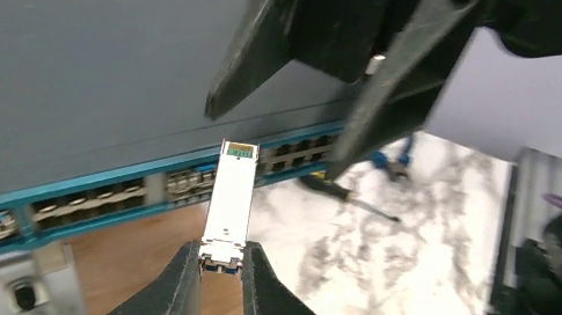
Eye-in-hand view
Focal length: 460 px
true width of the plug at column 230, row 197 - 13 millimeters.
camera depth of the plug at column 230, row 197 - 152 millimeters.
